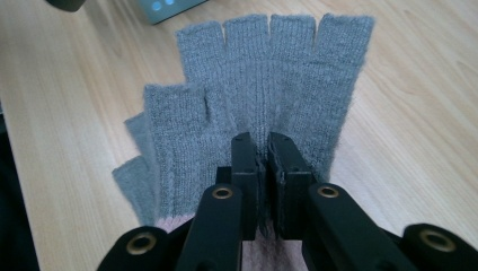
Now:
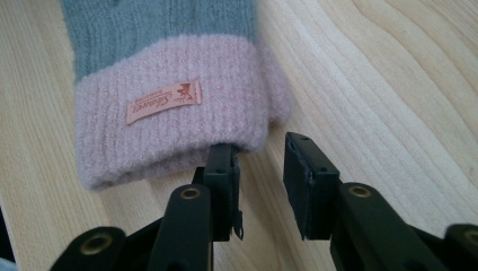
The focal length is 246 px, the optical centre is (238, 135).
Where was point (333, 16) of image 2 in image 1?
hidden
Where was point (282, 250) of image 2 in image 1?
out of view
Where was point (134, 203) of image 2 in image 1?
out of view
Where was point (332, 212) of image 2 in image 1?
on the gripper
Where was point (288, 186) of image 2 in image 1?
on the gripper
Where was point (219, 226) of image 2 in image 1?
on the gripper
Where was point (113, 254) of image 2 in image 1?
on the gripper
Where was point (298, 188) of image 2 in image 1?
on the gripper
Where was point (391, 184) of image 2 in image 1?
out of view
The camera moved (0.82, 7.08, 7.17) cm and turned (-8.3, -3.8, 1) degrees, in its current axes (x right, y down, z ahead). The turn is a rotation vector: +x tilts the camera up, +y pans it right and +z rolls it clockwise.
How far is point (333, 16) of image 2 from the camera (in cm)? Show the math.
In image 1: hidden, so can't triangulate
Depth ~ 13.6 cm
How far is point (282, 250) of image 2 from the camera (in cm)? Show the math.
In image 1: out of view, so can't triangulate
Depth ~ 11.6 cm
